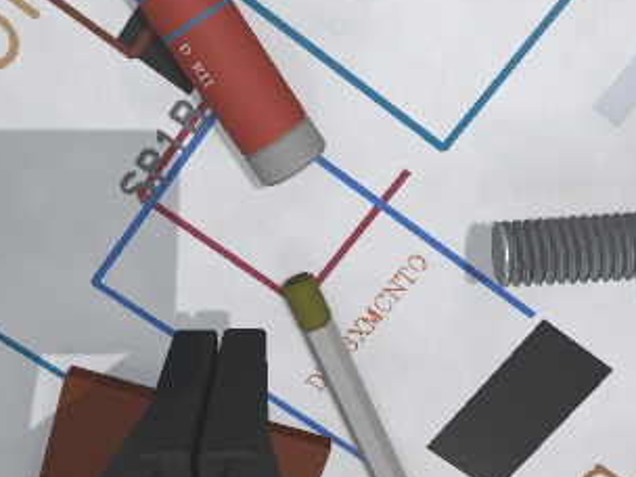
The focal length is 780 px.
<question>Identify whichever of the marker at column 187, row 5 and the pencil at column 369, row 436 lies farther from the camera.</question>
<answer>The pencil, by depth.</answer>
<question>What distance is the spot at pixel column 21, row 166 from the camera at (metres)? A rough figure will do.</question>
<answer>Roughly 0.19 m.</answer>
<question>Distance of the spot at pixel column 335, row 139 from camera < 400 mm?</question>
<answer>yep</answer>
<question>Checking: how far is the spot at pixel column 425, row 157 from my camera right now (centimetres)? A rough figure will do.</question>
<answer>I'd estimate 19 cm.</answer>
